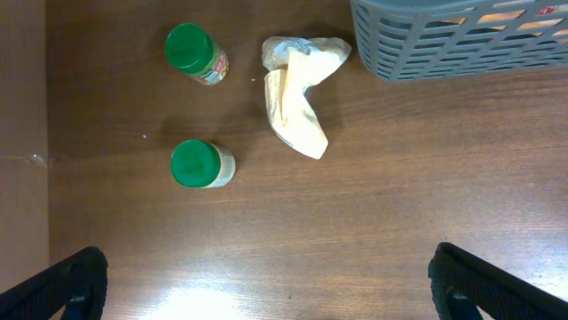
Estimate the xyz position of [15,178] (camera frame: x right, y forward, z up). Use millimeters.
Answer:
(-469, 496, -30)

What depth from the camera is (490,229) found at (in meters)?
0.378

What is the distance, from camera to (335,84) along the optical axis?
43.8 cm

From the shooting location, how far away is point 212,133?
0.479 m

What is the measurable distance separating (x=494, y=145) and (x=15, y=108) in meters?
0.774

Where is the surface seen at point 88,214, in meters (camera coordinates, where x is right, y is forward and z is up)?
(-0.362, 0.525, -0.099)

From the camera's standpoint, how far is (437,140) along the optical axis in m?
0.400

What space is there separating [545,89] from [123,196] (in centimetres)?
66.3

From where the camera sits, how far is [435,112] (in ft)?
1.324

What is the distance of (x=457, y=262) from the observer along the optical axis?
7.8cm

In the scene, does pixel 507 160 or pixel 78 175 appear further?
pixel 78 175

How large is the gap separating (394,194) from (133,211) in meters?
0.434

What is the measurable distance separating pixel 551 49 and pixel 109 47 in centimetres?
66.0

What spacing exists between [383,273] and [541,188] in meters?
0.231

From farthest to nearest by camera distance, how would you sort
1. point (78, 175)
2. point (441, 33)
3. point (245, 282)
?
point (78, 175), point (245, 282), point (441, 33)

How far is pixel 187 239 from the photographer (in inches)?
18.73

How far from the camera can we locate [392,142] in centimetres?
41.4

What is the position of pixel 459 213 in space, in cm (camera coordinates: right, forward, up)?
(23.6, 38.8, -7.2)

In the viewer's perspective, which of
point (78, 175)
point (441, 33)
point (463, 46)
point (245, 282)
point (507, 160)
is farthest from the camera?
point (78, 175)

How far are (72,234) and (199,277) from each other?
0.269m

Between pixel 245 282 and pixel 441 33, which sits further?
pixel 245 282

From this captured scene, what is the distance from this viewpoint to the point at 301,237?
1.423ft
